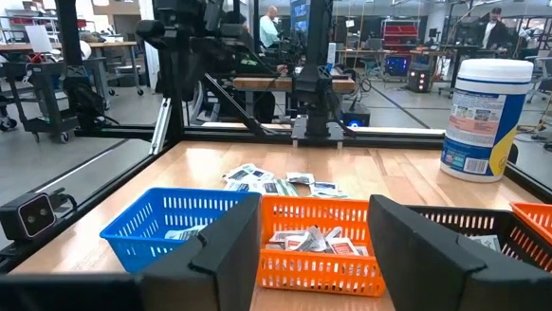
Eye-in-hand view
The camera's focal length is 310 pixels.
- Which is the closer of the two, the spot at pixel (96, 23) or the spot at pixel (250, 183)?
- The spot at pixel (250, 183)
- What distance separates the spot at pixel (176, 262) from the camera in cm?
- 6.2 cm
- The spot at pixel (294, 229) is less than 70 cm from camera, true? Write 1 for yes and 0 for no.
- 1
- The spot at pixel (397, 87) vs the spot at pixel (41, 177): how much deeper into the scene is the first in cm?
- 183.3 cm
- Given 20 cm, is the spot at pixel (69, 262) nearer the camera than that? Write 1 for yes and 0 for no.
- 0
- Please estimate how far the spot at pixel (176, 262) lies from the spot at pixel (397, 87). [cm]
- 450.9 cm
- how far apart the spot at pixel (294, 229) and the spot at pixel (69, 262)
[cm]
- 26.7 cm
